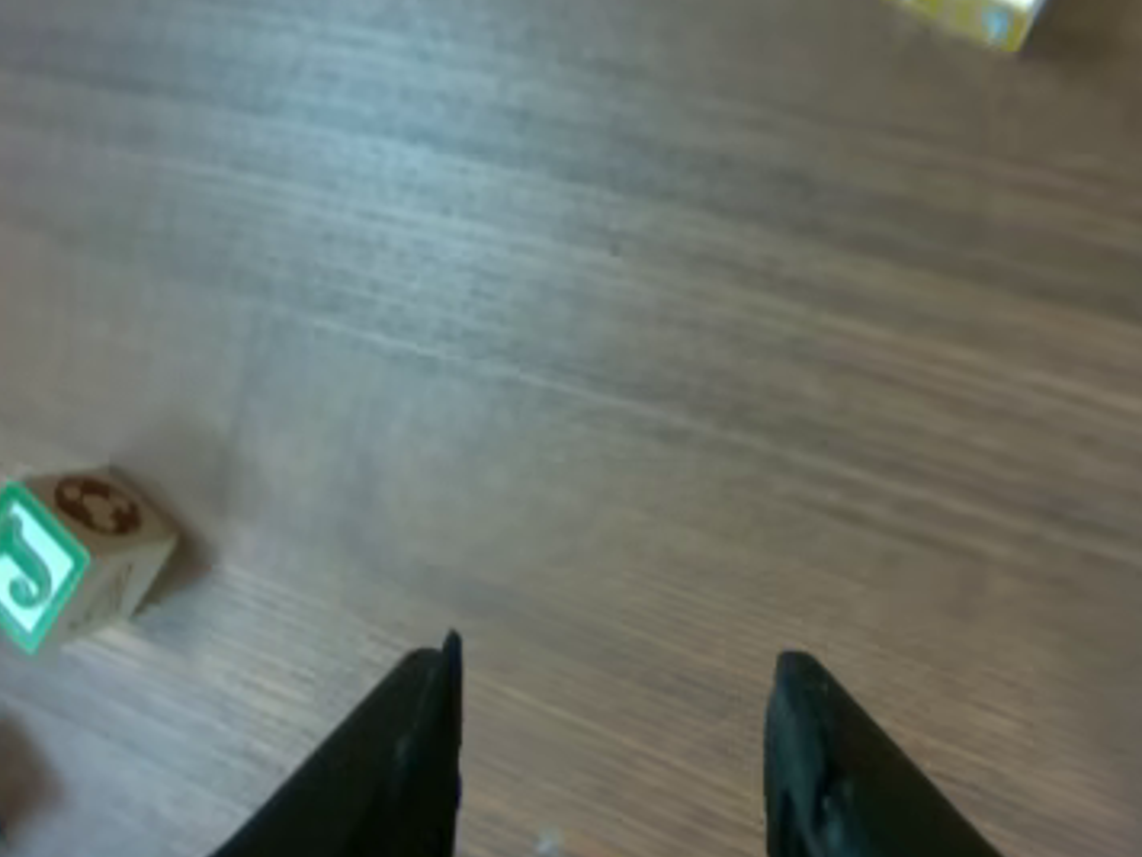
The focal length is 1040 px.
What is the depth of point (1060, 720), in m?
0.200
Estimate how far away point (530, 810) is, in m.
0.230
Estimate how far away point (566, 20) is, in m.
0.234
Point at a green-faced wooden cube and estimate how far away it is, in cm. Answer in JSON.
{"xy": [68, 550], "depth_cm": 23.2}
